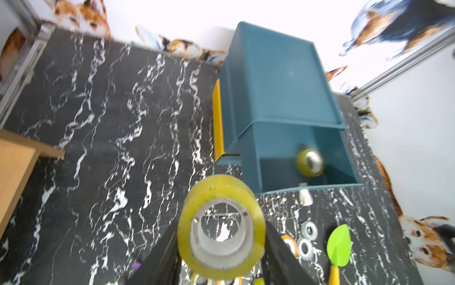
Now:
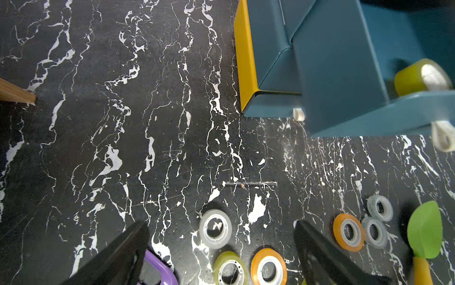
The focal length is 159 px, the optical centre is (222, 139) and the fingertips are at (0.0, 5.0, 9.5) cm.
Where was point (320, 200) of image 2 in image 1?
[268, 225]
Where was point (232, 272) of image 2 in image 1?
[203, 281]
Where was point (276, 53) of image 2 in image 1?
[231, 140]
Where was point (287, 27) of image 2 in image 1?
[237, 129]
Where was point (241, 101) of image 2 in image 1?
[215, 153]
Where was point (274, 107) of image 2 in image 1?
[236, 161]
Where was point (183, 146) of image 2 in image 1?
[171, 188]
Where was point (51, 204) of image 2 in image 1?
[74, 234]
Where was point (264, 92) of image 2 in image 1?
[228, 154]
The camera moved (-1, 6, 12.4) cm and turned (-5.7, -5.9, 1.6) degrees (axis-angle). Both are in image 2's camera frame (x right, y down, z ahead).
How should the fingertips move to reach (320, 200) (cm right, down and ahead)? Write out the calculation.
Same point in image 1: (268, 225)
Lens distortion: small
With the camera's turn undone = (268, 225) rotated by (5.7, 5.9, -1.6) degrees = (286, 207)
Shift in x = 286 - 320 = -34 px
Pixels from centre = 286 - 222 = 64 px
Depth = (focal length * move right - pixels from centre * move ahead) / shift = (159 * (-1) - 64 * 12.4) / (-34) = (-159 - 793.6) / (-34) = -952.6 / (-34) = 28.0 cm
Right of the camera ~ 17.3 cm
Down from the camera ~ 10.0 cm
From the fingertips = (right, down, depth) - fingertips = (17.3, 10.0, 28.0) - (0.0, 5.0, 9.5) = (17.3, 5.0, 18.5) cm
Between the fingers? no
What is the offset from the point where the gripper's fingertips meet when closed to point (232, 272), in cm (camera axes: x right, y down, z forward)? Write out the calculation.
Same point in image 1: (203, 281)
Lens distortion: small, but non-square pixels can throw off triangulation
Estimated depth ~ 22.7 cm
Right of the camera ~ 1.4 cm
Down from the camera ~ 17.8 cm
From the fingertips = (right, down, depth) - fingertips = (1.4, 17.8, 22.7) - (0.0, 5.0, 9.5) = (1.4, 12.8, 13.2) cm
Between the fingers? no
